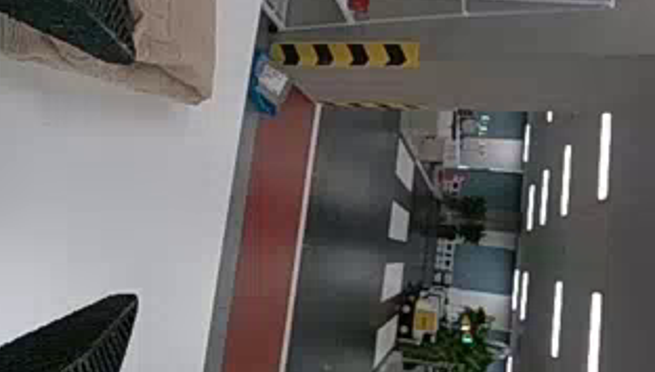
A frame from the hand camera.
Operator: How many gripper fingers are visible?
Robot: Two fingers
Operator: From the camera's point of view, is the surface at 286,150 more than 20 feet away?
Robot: No
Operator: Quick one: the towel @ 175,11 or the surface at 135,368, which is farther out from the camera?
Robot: surface at 135,368
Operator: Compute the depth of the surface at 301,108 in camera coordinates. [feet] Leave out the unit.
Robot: 10.0
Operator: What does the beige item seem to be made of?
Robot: It seems to be made of knitted fabric.
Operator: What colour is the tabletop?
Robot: White
